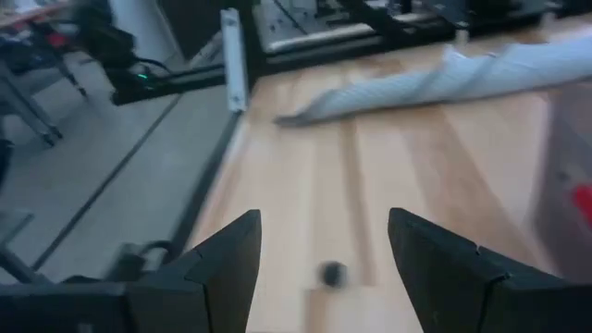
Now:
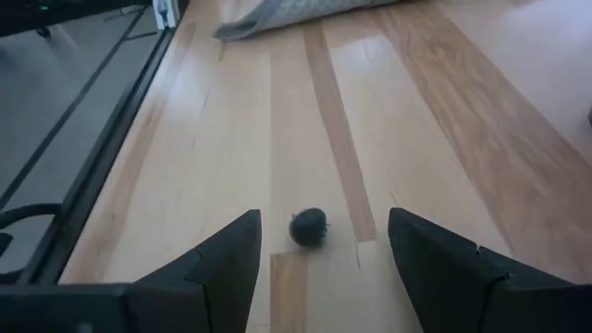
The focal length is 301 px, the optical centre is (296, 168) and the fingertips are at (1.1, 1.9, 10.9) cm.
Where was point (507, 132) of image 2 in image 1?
[475, 219]
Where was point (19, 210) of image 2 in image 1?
[150, 243]
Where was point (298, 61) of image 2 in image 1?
[332, 147]
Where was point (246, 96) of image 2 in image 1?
[294, 172]
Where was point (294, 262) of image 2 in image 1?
[321, 296]
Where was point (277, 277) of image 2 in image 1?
[309, 304]
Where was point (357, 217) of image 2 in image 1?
[365, 267]
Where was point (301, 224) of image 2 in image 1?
[326, 270]
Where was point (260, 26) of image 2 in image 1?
[308, 118]
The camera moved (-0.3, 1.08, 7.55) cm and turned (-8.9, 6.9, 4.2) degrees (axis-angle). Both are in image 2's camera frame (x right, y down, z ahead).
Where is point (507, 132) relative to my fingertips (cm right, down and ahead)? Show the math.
In image 1: (475, 219)
Lens distortion: small
Without the rotation = (475, 219) rotated by (8.9, -6.9, -4.2) degrees = (429, 159)
Disparity in x = 429 − 507 = -78 px
Pixels from centre = 429 − 296 = 133 px
Depth = (focal length × move right − pixels from centre × move ahead) / disparity = (301 × (-0.3) − 133 × 7.55) / (-78) = (-90.3 − 1004.15) / (-78) = -1094.45 / (-78) = 14.0 cm
Right of the camera = (x − centre x) × depth / focal length = (507 − 296) × 14.0 / 301 = 9.8 cm
Down from the camera = (y − centre y) × depth / focal length = (132 − 168) × 14.0 / 301 = -1.7 cm
From the fingertips = (right, down, depth) − fingertips = (9.8, -1.7, 14.0) − (1.1, 1.9, 10.9) = (8.7, -3.6, 3.1) cm
If I closed now, would that point be between the fingertips? no
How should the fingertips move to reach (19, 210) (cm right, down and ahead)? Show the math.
In image 1: (150, 243)
Lens distortion: small
Without the rotation = (150, 243) rotated by (8.9, -6.9, -4.2) degrees = (112, 210)
Disparity in x = 112 − 19 = 93 px
Pixels from centre = 112 − 296 = -184 px
Depth = (focal length × move right − pixels from centre × move ahead) / disparity = (301 × (-0.3) − (-184) × 7.55) / 93 = (-90.3 − (-1389.2)) / 93 = 1298.9 / 93 = 14.0 cm
Right of the camera = (x − centre x) × depth / focal length = (19 − 296) × 14.0 / 301 = -12.9 cm
Down from the camera = (y − centre y) × depth / focal length = (210 − 168) × 14.0 / 301 = 2.0 cm
From the fingertips = (right, down, depth) − fingertips = (-12.9, 2.0, 14.0) − (1.1, 1.9, 10.9) = (-14.0, 0.1, 3.1) cm
If I closed now, would that point be between the fingertips? no
